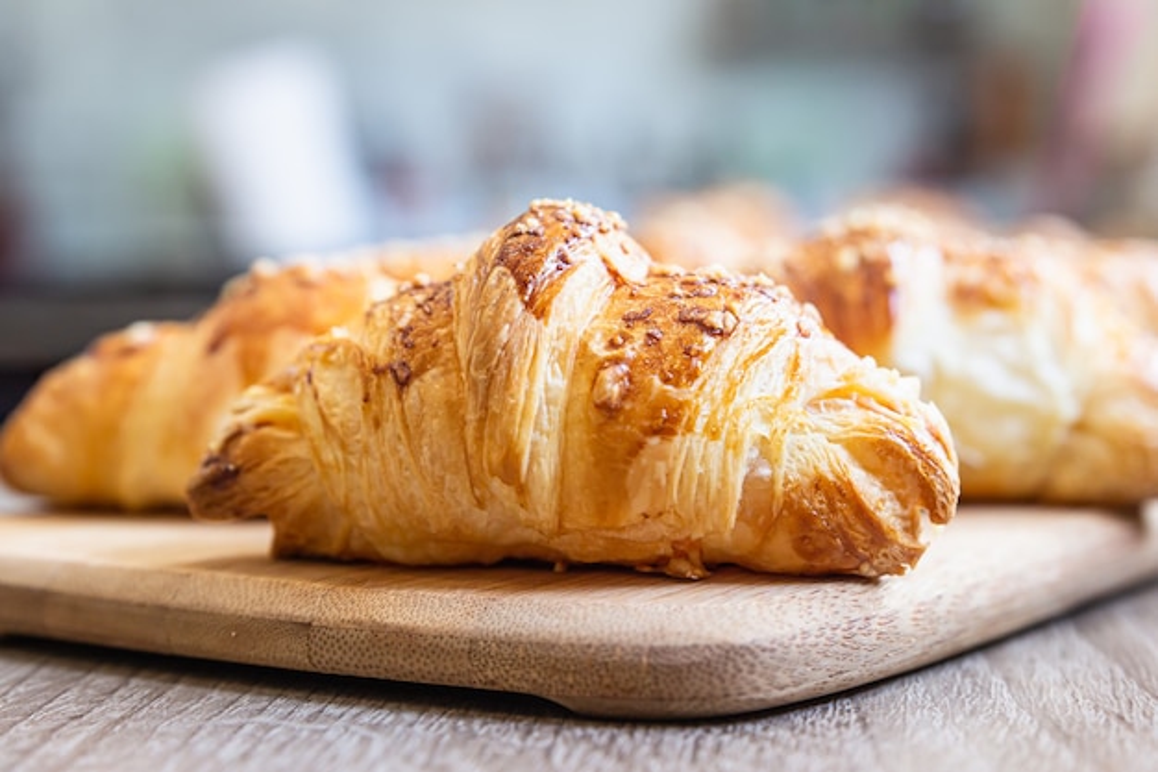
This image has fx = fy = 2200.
(1) What's the overall length of the golden brown croissant at 589,424?
Solution: about 12.8cm
